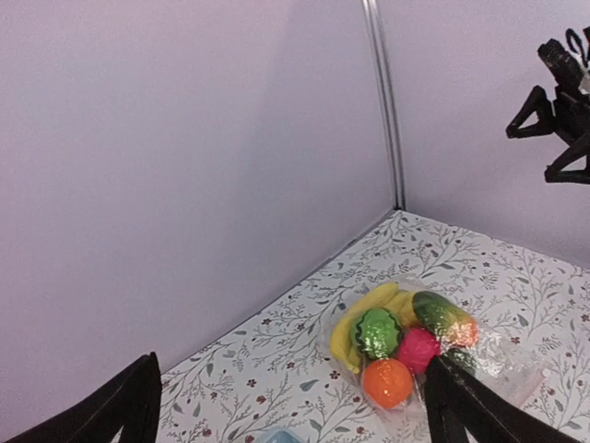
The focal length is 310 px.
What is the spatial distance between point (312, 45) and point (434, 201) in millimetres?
521

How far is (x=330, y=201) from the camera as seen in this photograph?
28.55 inches

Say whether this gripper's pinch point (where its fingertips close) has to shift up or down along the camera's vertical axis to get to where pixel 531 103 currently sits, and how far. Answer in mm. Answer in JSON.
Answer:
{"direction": "up", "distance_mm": 189}

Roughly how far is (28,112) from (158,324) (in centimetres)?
41.5

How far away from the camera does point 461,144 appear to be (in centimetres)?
67.4

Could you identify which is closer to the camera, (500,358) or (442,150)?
(500,358)

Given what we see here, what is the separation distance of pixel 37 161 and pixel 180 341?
0.411 m

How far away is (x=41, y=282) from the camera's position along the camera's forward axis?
371 mm

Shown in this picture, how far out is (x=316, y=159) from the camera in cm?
66.8

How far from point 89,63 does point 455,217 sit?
2.877ft

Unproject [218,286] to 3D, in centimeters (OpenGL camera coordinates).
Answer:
(-14.1, -13.2, -58.5)

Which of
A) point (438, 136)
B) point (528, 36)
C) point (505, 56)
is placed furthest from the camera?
point (438, 136)

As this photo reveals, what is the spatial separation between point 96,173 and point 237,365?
404mm

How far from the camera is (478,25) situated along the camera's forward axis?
0.498 metres

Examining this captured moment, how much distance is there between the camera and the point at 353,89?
0.693 meters

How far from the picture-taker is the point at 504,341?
1.370ft

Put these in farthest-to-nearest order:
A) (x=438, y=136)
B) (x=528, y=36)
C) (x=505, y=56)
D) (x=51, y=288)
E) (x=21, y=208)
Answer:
(x=438, y=136) → (x=505, y=56) → (x=528, y=36) → (x=51, y=288) → (x=21, y=208)

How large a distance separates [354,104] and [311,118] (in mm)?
145

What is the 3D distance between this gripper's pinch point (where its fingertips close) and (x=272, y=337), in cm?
51.1

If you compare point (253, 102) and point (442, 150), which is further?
point (442, 150)

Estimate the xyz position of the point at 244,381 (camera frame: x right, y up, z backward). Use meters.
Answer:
(-0.082, -0.284, -0.491)

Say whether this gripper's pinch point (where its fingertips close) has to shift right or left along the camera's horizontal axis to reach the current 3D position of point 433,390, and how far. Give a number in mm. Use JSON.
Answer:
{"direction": "right", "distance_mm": 46}

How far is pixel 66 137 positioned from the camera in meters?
0.359

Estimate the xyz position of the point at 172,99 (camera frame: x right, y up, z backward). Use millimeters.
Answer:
(-188, 186, -448)

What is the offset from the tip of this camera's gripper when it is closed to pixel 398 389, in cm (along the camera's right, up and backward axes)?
(14.2, -17.7, -26.9)

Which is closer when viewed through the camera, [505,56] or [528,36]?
[528,36]

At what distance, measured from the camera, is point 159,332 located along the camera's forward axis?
52.2cm
